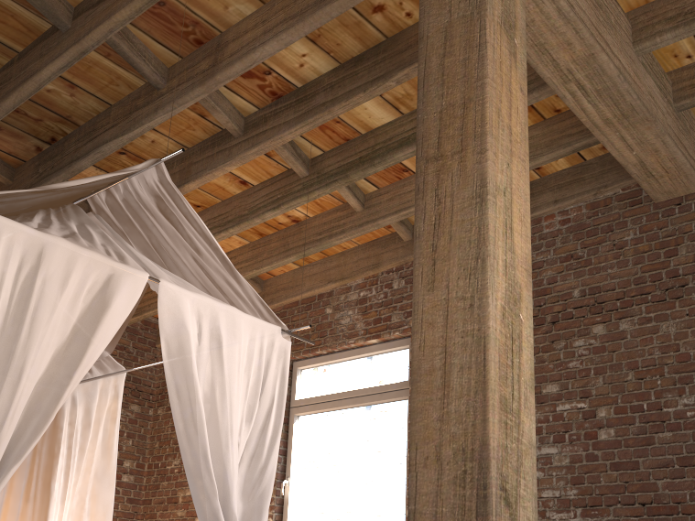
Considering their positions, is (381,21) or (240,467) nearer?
(240,467)

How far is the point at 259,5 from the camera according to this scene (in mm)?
4208

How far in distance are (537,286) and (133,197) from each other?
2.73 meters

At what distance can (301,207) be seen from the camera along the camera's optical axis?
6.01 metres

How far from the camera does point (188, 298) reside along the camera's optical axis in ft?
12.3

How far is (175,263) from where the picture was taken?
422cm

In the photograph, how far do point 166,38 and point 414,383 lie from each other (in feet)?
8.95

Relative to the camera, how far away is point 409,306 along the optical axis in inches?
239

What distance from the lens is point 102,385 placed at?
5245 mm

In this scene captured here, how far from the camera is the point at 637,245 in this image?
16.6 feet

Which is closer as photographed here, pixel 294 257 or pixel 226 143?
pixel 226 143

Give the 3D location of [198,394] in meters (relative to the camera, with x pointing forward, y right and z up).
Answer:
(3.61, -0.67, -0.60)

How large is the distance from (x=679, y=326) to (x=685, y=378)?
32 cm

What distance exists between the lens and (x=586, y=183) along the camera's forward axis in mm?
5389

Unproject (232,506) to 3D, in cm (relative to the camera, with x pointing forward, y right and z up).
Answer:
(363, -53, -113)

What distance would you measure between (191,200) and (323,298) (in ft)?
4.66

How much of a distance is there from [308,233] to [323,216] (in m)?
0.18

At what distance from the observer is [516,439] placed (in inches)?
93.4

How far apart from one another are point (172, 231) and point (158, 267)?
0.67ft

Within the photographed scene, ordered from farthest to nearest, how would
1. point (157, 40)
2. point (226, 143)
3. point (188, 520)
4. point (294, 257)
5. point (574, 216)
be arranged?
point (188, 520) → point (294, 257) → point (574, 216) → point (226, 143) → point (157, 40)

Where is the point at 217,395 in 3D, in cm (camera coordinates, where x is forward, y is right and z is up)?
(375, -61, -63)

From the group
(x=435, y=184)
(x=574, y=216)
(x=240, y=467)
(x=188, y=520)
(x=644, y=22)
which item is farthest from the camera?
(x=188, y=520)
